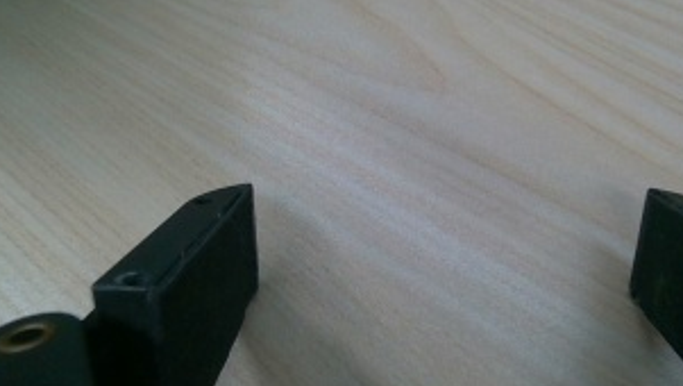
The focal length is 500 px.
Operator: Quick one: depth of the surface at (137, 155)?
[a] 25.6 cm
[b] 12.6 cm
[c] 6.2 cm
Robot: [b] 12.6 cm
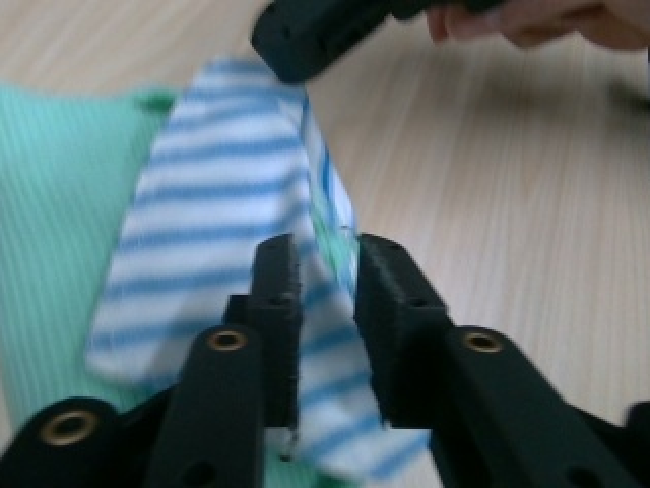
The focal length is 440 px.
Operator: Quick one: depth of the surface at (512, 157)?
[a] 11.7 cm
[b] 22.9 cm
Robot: [b] 22.9 cm
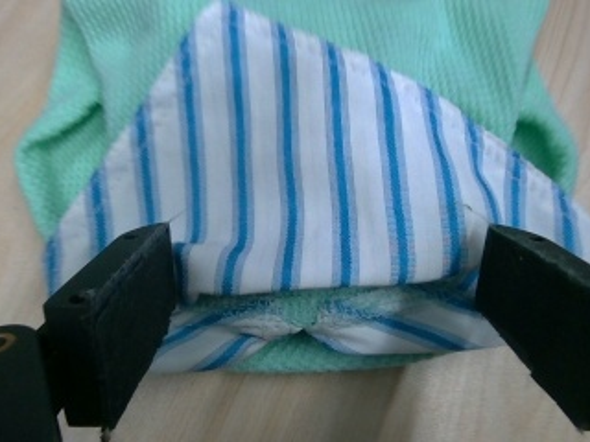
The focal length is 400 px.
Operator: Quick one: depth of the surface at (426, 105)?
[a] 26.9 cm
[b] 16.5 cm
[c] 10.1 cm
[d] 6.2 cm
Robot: [c] 10.1 cm
